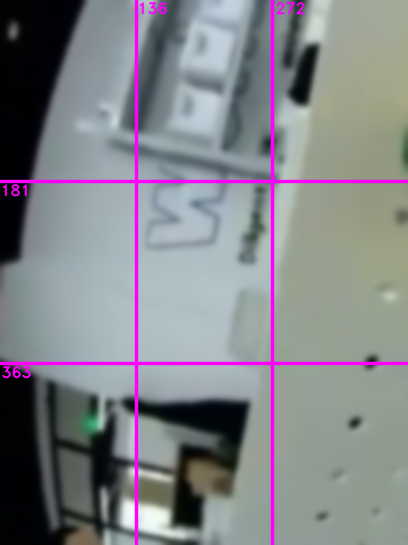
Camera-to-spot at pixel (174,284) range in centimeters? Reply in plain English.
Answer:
The range from the camera to the spot at pixel (174,284) is 261 cm.
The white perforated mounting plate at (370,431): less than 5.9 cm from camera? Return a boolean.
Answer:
False
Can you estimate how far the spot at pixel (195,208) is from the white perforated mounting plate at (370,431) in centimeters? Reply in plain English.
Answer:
The segment joining the white perforated mounting plate at (370,431) and the spot at pixel (195,208) has a length of 248 cm.
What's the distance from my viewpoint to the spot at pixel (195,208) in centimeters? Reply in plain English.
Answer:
From the lens, the spot at pixel (195,208) is about 256 cm away.
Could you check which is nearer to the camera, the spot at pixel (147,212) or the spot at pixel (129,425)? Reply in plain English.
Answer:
Of the spot at pixel (147,212) and the spot at pixel (129,425), the lower depth value goes to the spot at pixel (147,212).
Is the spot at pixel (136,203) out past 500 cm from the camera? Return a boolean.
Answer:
False
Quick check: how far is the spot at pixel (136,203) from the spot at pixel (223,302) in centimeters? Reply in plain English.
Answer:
Measured in 3D, the distance from the spot at pixel (136,203) to the spot at pixel (223,302) is 87 cm.
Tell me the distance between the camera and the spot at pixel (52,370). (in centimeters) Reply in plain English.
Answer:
The camera is separated from the spot at pixel (52,370) by 260 cm.
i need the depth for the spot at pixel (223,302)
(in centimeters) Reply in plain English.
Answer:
The spot at pixel (223,302) is at a depth of 261 cm.
